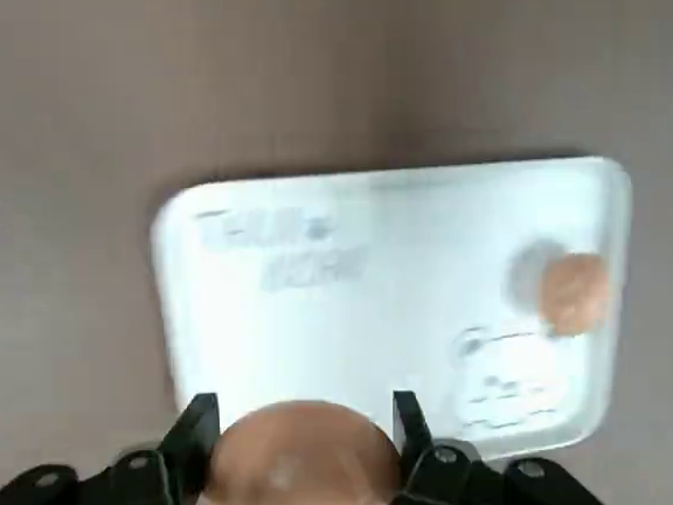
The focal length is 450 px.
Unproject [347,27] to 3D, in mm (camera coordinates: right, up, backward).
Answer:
(6, 129, -255)

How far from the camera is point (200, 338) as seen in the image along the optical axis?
0.286 meters

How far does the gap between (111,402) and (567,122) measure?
347 millimetres

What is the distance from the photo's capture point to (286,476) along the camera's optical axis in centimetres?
12.4

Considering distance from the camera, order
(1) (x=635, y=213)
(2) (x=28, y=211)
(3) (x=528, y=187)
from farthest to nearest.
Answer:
1. (1) (x=635, y=213)
2. (3) (x=528, y=187)
3. (2) (x=28, y=211)

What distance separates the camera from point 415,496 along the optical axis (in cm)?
8.6

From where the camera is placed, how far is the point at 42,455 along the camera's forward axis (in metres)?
0.288

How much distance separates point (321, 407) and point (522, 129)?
23.2cm

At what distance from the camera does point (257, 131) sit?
0.261 m

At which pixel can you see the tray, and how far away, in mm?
(310, 303), 294 mm

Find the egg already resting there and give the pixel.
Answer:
(574, 295)

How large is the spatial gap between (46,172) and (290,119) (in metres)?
0.139

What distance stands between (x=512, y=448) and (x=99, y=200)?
1.126 ft

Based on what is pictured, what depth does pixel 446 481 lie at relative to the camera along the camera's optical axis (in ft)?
0.312

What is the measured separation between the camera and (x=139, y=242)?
0.265 metres

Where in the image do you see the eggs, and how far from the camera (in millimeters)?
(305, 461), 127 millimeters

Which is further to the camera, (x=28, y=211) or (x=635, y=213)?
(x=635, y=213)

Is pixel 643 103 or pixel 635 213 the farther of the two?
pixel 635 213

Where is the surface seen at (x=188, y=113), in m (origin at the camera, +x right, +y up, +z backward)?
(-0.083, 0.078, -0.252)

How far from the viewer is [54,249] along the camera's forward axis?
0.257m
